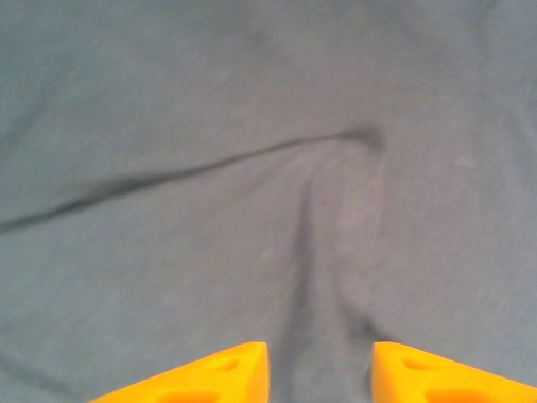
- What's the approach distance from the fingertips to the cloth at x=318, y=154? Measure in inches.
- 4.6 inches
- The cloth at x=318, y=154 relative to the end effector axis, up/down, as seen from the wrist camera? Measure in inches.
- up 0.4 inches
